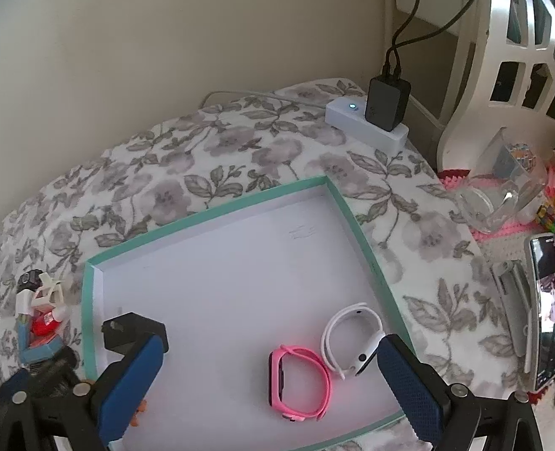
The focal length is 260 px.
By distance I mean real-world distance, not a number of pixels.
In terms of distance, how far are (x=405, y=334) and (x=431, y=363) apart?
51mm

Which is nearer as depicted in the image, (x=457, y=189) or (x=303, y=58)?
(x=457, y=189)

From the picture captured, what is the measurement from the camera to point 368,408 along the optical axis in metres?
0.16

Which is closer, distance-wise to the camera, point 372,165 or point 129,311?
point 129,311

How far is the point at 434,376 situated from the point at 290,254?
18.9 cm

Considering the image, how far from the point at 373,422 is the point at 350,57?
58.1cm

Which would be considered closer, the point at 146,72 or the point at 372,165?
the point at 372,165

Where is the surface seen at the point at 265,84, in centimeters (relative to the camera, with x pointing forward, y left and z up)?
(45.3, 2.0, 27.7)

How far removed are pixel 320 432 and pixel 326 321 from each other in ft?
0.32

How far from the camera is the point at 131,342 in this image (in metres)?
0.17

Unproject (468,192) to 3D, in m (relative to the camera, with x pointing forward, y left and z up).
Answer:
(0.269, -0.249, 0.052)

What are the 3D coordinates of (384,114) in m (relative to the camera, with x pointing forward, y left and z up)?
(0.283, -0.133, 0.142)

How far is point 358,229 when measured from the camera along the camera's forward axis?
0.739ft

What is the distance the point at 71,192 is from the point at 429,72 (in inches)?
29.07

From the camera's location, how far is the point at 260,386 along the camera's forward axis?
0.18 m

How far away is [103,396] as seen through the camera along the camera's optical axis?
0.05 metres

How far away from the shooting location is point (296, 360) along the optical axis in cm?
19.4

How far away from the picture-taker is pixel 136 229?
0.967 ft

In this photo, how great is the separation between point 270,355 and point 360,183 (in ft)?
0.70

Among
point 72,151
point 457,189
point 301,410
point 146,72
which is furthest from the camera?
point 72,151

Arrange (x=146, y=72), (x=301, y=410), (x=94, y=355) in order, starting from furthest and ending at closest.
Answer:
(x=146, y=72)
(x=94, y=355)
(x=301, y=410)

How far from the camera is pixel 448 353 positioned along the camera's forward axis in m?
0.18

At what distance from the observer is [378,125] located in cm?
30.1
